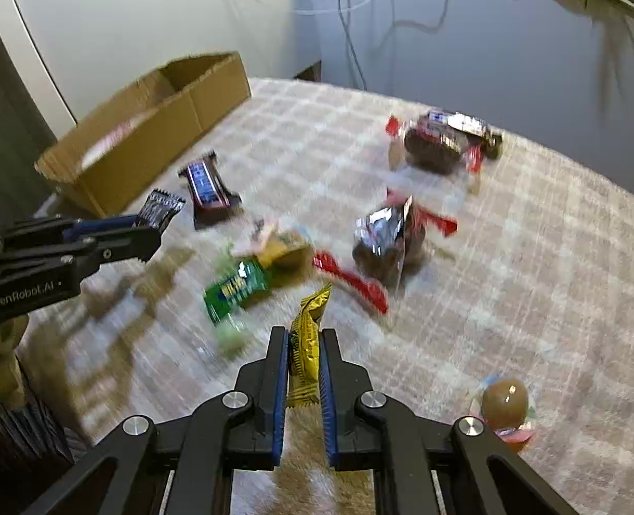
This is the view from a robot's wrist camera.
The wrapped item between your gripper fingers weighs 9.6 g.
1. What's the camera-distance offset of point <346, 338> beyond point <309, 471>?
4.0cm
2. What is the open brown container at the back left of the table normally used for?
It is normally used for holding or storing small items.
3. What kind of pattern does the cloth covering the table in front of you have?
The cloth has a checked, plaid-like pattern.
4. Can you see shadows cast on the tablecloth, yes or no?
Yes
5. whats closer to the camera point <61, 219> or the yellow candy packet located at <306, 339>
the yellow candy packet located at <306, 339>
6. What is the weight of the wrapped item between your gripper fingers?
9.6 g
